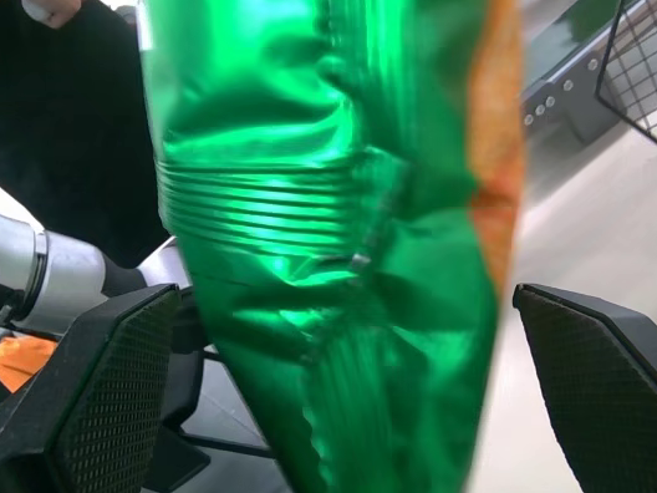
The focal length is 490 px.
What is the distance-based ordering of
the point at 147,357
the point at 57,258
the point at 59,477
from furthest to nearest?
the point at 57,258 → the point at 147,357 → the point at 59,477

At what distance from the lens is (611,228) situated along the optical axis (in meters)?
0.348

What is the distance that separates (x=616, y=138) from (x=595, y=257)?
5.03 inches

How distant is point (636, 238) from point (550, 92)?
0.462 ft

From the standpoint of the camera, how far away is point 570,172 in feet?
1.368

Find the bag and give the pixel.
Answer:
(325,217)

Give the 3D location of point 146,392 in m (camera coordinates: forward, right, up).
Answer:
(0.081, -0.031, -0.025)

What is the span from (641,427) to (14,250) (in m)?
0.318

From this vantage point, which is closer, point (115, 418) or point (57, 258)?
point (115, 418)

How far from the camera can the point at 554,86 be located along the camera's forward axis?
1.314ft

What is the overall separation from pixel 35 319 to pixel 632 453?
1.038 feet

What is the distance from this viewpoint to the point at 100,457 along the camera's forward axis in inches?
2.49

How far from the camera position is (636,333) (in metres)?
0.073

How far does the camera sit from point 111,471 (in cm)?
6.6

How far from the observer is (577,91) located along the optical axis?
15.93 inches

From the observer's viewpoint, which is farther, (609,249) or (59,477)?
(609,249)

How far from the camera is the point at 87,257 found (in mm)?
331

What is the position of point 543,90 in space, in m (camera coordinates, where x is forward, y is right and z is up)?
(0.400, 0.171, 0.124)
